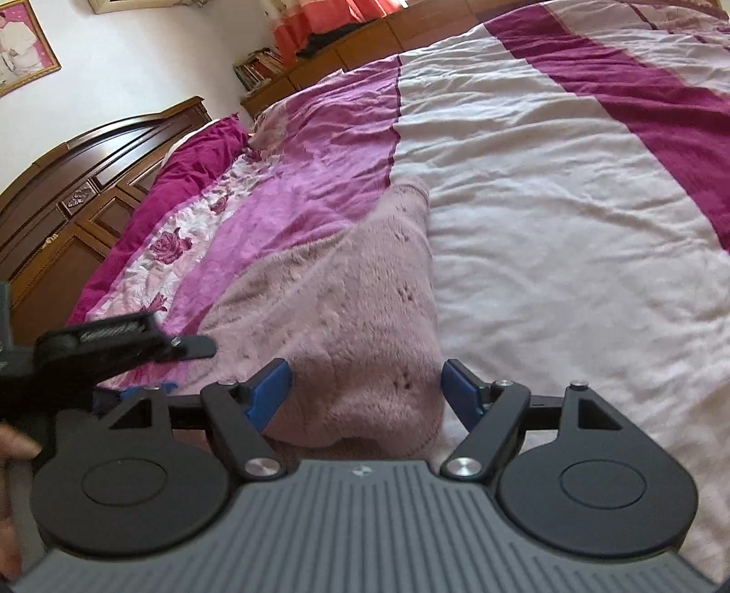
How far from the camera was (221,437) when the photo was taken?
0.066 m

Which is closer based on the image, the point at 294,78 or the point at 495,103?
the point at 495,103

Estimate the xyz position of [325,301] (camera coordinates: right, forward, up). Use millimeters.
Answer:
(-20, 176, -9)

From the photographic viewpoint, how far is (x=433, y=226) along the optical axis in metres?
0.304

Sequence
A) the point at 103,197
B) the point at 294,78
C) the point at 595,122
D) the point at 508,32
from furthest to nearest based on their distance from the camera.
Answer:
the point at 294,78
the point at 103,197
the point at 508,32
the point at 595,122

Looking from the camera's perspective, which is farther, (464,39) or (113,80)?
(113,80)

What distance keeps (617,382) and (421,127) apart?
47.8 centimetres

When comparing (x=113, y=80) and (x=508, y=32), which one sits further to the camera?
(x=113, y=80)

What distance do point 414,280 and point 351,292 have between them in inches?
1.32

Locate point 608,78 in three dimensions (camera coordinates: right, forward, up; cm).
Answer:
(36.0, 33.2, 30.4)

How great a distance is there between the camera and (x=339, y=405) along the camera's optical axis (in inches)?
5.23

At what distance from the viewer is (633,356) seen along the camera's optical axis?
0.129m

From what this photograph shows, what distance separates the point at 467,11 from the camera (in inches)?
61.76

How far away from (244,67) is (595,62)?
2634 millimetres

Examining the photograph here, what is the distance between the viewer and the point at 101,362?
5.78 inches

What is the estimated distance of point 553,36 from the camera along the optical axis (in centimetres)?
56.2

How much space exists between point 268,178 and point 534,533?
0.880 m

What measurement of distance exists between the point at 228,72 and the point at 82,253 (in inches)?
78.90

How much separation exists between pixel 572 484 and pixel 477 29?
1072 millimetres

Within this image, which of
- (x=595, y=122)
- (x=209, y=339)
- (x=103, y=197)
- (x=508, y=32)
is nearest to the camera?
(x=209, y=339)

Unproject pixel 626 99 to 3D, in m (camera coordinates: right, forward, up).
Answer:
(0.310, 0.266, 0.219)

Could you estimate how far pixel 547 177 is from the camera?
0.272 meters

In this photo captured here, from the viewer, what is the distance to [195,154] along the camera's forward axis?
3.494ft
